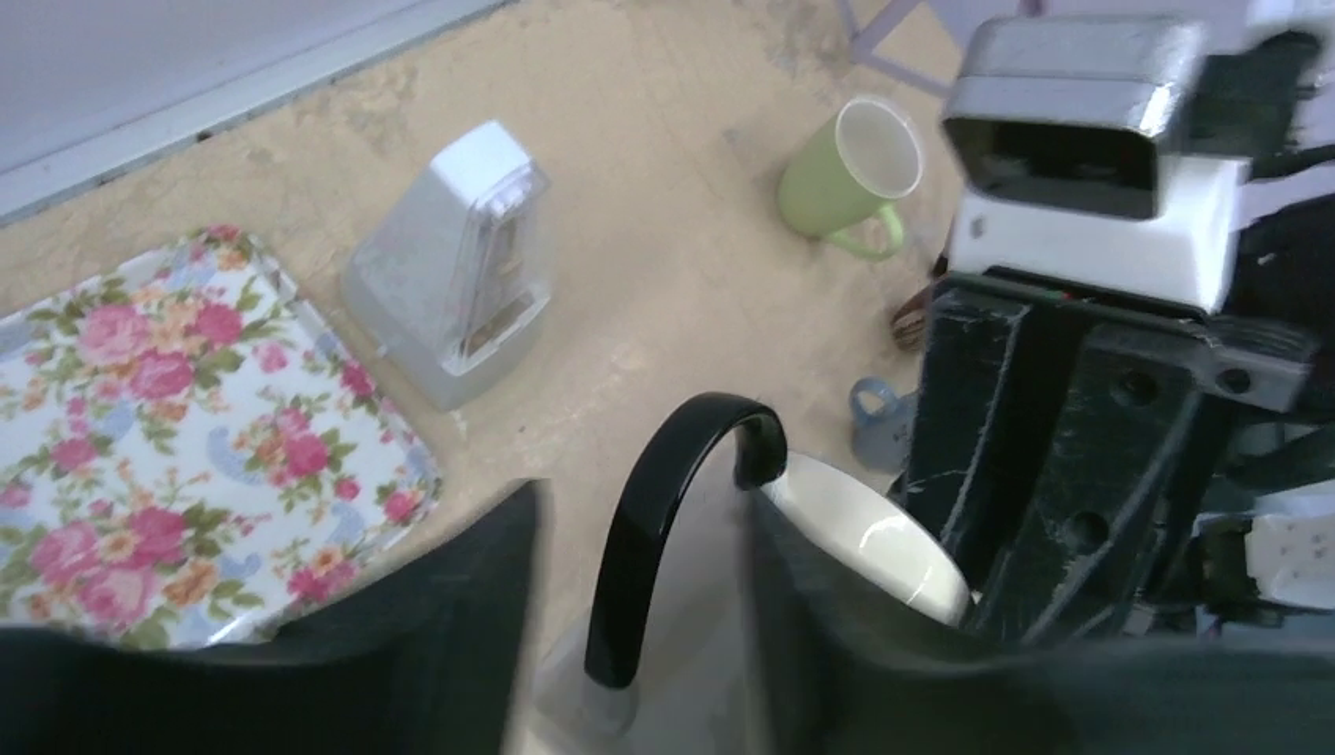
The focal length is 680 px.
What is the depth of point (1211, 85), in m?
0.12
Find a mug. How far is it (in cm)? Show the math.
Location: (877, 158)
Endpoints: (830, 242), (884, 99)
Span in pixels = sqrt((884 - 830)**2 + (242 - 99)**2) = 153 px
True span ~ 11.6 cm
Depth = focal length * true span / span in pixels = 680 * 11.6 / 153 = 51.6 cm
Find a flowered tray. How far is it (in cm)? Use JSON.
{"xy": [219, 472], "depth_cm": 37.9}
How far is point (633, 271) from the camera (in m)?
0.51
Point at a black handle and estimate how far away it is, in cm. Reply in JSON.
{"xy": [710, 416], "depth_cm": 13.9}
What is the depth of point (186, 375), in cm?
38.3
